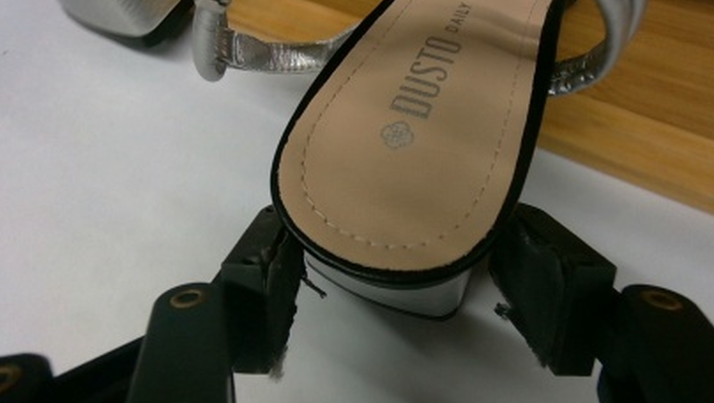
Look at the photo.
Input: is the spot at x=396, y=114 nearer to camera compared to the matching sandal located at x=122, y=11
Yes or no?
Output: yes
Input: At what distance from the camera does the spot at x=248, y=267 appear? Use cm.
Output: 6.8 centimetres or so.
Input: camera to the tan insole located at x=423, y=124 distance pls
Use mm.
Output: I'd say 80 millimetres.
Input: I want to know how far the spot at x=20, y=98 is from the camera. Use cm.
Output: Maybe 17.2 centimetres.
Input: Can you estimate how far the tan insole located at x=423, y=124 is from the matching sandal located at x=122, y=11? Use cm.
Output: It's about 13.4 centimetres.
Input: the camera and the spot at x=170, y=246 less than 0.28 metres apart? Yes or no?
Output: yes
